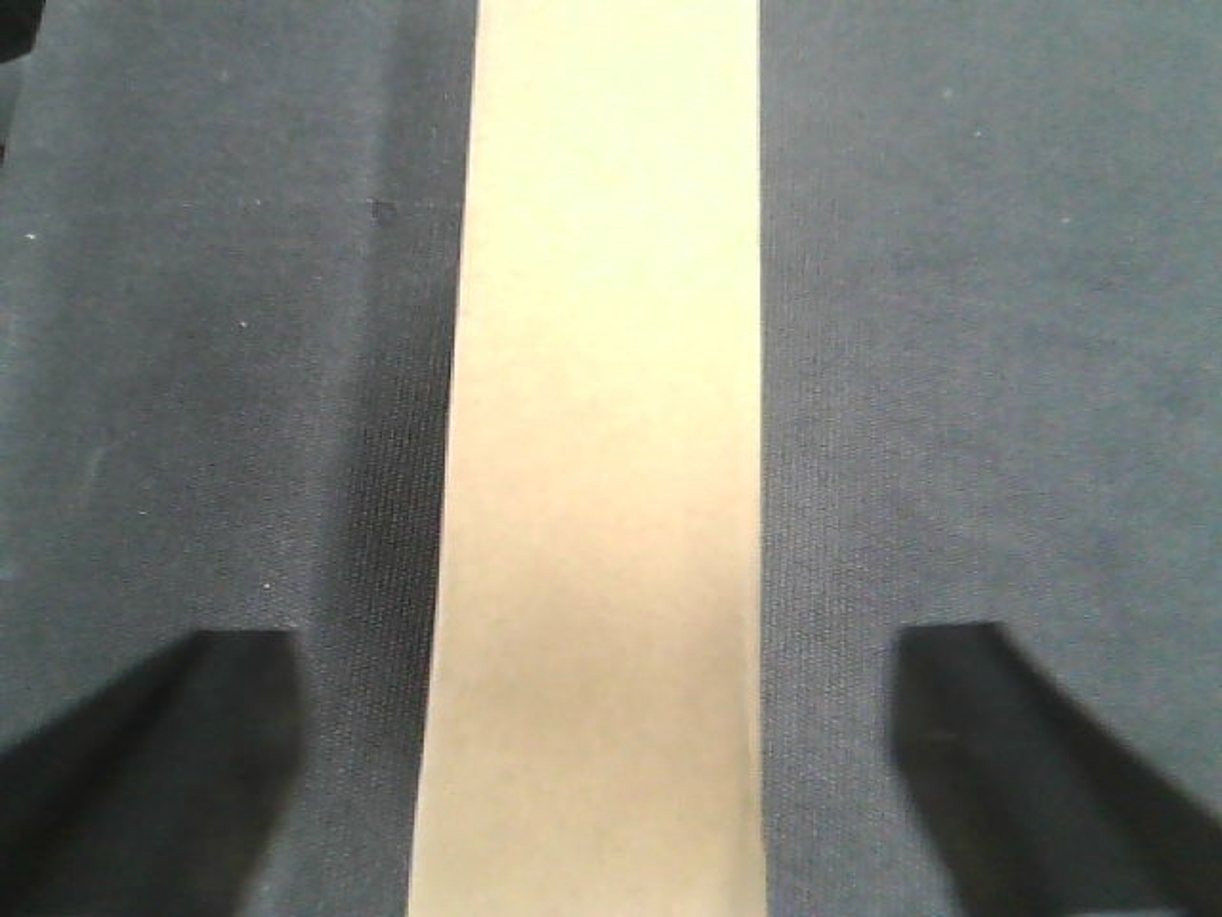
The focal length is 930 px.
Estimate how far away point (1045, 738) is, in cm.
8.2
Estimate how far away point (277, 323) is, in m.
0.321
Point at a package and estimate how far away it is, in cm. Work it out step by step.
Position in the image: (608, 383)
Edge pixels: (447, 458), (758, 458)
Apparent size = 758 - 447 = 311 px
Real size ≈ 4.6 cm
Depth = focal length · real size / apparent size = 930 · 4.6 / 311 = 13.8 cm
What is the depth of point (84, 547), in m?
0.301
